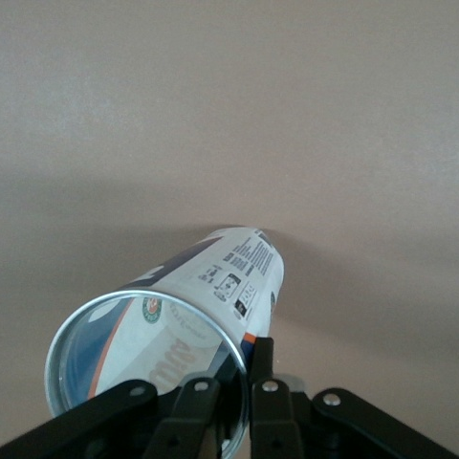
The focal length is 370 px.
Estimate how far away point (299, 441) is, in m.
0.087
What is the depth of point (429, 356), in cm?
35.0
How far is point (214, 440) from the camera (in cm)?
9.5
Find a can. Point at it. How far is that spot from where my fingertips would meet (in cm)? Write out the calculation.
Where the fingertips would meet: at (251, 373), depth ≈ 16.4 cm
Can: at (113, 346), depth ≈ 17.1 cm
Ahead = object depth − fingertip depth = 17.1 − 16.4 = 0.7 cm
Right of the fingertips ≈ -6.5 cm
Down from the fingertips ≈ -1.0 cm
Distance = √(ahead² + right² + down²) = √(0.7² + (-6.5)² + (-1.0)²) = 6.6 cm
